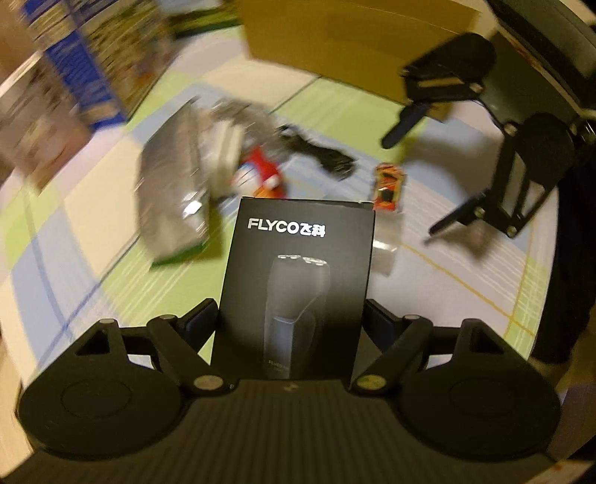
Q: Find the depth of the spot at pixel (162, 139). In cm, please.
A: About 26.2 cm.
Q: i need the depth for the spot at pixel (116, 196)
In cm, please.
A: About 29.8 cm.
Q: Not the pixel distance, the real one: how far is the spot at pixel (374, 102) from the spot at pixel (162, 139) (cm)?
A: About 26.9 cm.
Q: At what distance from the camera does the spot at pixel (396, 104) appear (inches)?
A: About 12.8 in.
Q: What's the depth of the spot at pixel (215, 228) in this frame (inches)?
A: About 10.4 in.
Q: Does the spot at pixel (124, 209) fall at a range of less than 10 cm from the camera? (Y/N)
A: N.
